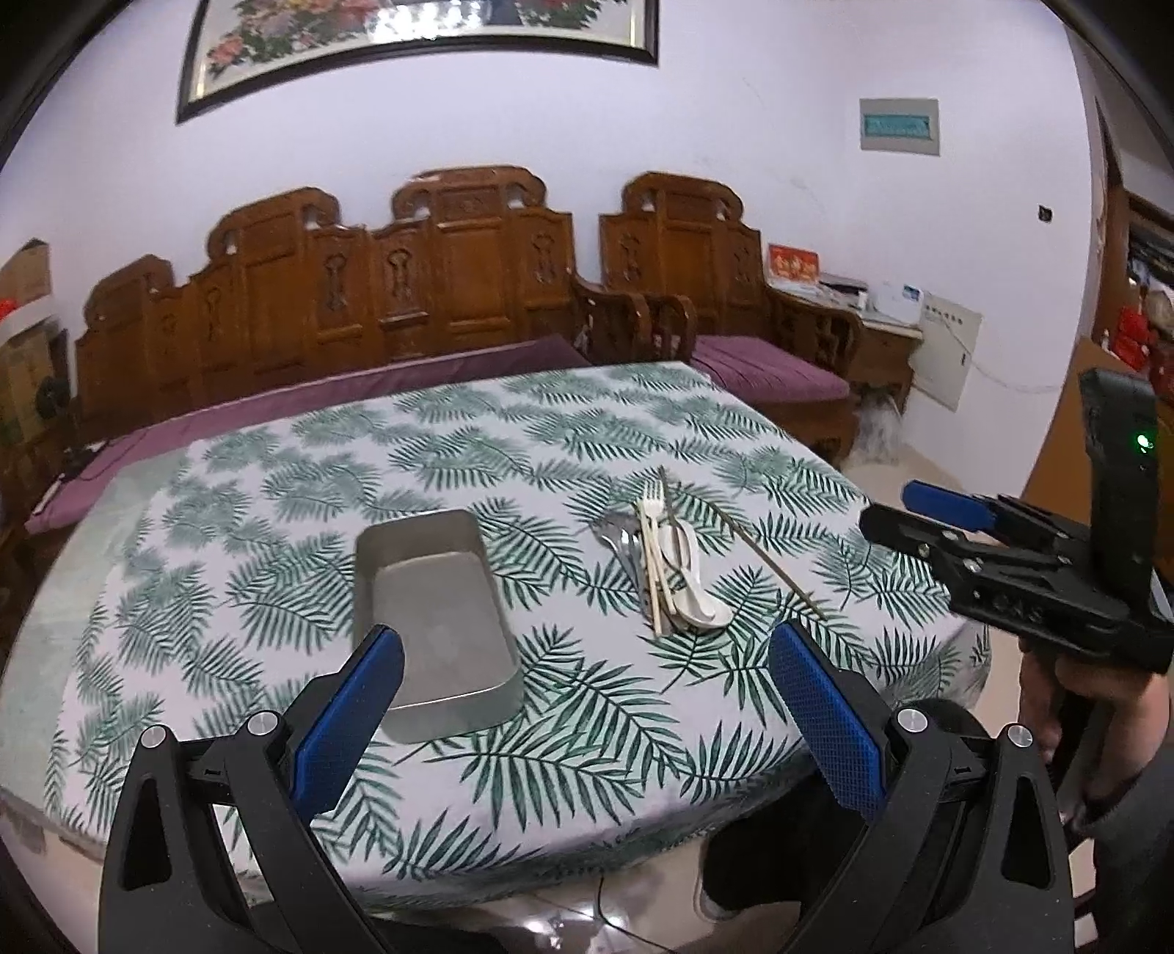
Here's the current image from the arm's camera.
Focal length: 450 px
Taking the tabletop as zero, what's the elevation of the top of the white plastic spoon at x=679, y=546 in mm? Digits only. 39
